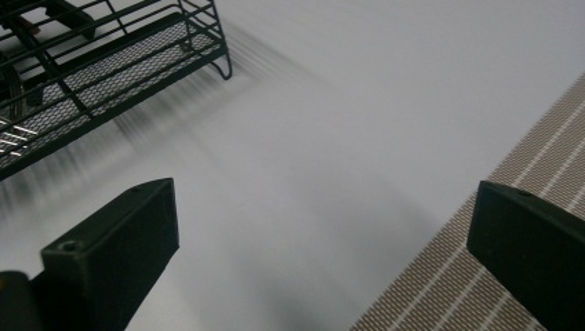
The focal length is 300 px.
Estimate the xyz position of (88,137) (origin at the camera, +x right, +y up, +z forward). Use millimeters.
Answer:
(-152, 21, 224)

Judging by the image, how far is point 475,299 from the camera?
13.6 centimetres

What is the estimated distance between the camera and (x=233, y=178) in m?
0.189

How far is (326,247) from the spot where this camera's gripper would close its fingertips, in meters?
0.059

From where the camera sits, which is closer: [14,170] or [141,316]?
[141,316]

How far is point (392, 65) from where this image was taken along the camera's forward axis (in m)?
0.236

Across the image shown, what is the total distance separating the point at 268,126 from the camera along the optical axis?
21.2 centimetres

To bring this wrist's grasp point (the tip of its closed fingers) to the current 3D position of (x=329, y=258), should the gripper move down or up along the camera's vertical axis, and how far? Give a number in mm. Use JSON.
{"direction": "down", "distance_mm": 41}

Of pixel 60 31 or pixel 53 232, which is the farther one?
pixel 60 31

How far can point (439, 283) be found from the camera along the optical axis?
0.142 m

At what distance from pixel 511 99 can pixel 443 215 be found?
0.354 ft

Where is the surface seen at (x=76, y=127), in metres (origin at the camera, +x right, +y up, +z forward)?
(-0.132, 0.023, 0.183)

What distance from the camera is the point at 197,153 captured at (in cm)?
20.3

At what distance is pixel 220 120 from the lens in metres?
0.220

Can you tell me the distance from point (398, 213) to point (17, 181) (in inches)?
9.94

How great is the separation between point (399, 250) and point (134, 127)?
0.201 m

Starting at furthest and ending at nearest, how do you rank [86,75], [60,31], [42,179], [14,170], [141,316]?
[60,31] > [86,75] > [42,179] > [14,170] > [141,316]

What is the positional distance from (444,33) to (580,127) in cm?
12.2

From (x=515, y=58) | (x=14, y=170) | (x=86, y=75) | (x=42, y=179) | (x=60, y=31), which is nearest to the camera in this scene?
(x=14, y=170)

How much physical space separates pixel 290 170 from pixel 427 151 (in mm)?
86

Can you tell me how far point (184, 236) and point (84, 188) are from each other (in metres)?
0.085

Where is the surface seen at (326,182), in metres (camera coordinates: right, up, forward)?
(0.021, -0.010, 0.180)

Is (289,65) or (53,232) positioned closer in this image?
(53,232)

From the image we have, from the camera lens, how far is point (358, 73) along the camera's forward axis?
9.23 inches

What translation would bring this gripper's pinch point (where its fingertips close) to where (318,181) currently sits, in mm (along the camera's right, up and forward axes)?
(7, -3, 69)

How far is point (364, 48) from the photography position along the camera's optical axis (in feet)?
0.826

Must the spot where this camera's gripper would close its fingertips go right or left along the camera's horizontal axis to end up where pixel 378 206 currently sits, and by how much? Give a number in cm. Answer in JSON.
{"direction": "right", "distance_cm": 4.0}
